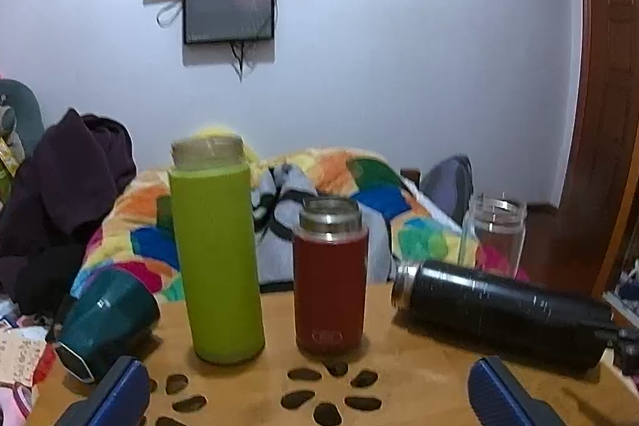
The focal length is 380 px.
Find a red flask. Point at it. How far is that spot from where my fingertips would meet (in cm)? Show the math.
Where the fingertips would meet: at (309, 351), depth: about 13.1 cm
Red flask: at (332, 237), depth: about 28.0 cm
Forward = object depth - fingertip depth = 28.0 - 13.1 = 14.9 cm
Right of the fingertips: about 1.7 cm
Down from the fingertips: about -4.5 cm
Distance = sqrt(forward^2 + right^2 + down^2) = sqrt(14.9^2 + 1.7^2 + (-4.5)^2) = 15.7 cm
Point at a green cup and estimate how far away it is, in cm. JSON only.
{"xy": [113, 316], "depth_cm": 28.4}
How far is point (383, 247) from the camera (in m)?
0.604
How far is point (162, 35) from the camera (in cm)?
144.4
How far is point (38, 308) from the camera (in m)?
0.657
